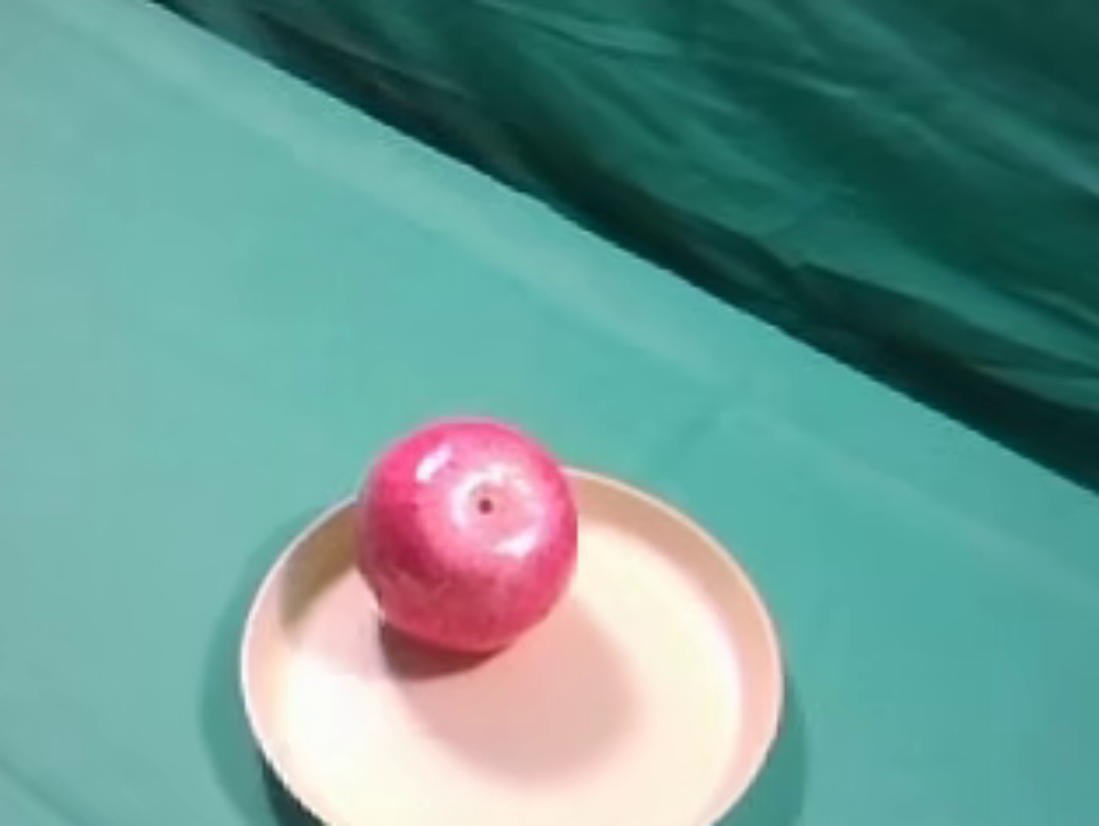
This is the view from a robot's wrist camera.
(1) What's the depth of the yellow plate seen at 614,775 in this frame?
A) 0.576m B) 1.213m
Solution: A
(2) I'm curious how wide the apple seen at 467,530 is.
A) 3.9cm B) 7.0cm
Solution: B
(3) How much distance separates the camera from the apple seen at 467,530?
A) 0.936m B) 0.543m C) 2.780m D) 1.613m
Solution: B
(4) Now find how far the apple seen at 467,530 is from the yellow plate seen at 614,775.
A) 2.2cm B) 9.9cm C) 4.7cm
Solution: B
